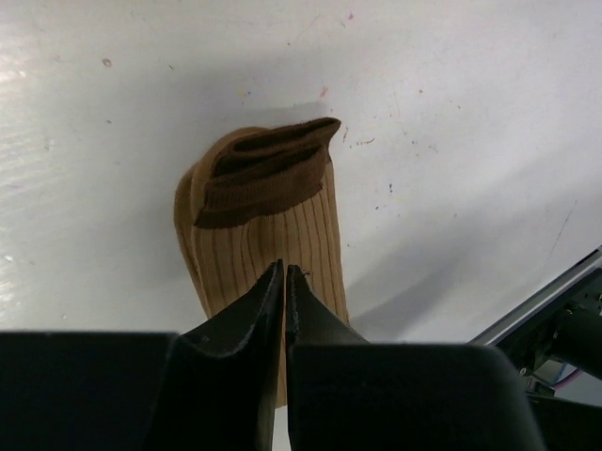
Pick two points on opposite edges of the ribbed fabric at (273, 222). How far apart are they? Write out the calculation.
Actual size ≈ 8.6 cm
Opposite edges: (176, 227), (337, 220)
Size in the image = √((337 − 176)² + (227 − 220)²) = 161 px
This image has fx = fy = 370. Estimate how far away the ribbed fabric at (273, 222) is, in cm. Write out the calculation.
Distance = focal length × actual size ÷ size in the image = 370 × 8.6 ÷ 161 = 19.8 cm
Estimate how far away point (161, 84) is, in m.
0.158
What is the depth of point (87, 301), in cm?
16.6
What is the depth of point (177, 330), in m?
0.193
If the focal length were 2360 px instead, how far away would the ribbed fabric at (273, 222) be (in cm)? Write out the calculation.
Distance = focal length × actual size ÷ size in the image = 2360 × 8.6 ÷ 161 = 126.1 cm
